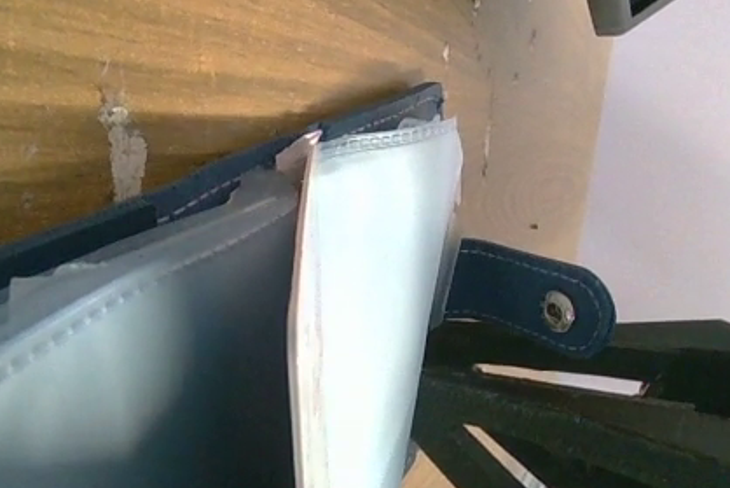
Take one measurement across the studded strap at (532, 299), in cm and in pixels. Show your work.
Real size ≈ 2.0 cm
Opposite edges: (523, 334), (545, 257)
Size in the image = √((545 - 523)² + (334 - 257)²) = 80 px
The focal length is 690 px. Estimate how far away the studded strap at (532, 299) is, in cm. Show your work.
Distance = focal length · real size / size in the image = 690 · 2.0 / 80 = 17.2 cm
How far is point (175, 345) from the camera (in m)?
0.065
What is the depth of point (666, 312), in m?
0.589
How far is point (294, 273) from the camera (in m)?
0.081
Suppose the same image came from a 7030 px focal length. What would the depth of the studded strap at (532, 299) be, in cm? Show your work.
Distance = focal length · real size / size in the image = 7030 · 2.0 / 80 = 175.8 cm
